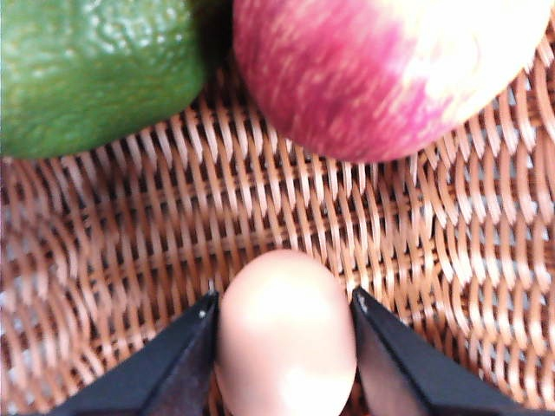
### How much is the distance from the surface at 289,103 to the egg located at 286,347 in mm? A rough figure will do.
64 mm

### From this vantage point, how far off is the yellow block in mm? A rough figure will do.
I can't tell, because I don't see any yellow block.

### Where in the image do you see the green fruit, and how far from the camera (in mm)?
88,70, 88 mm

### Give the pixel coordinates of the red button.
I can't see the red button here.

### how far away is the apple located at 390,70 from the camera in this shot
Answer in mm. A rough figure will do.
74 mm

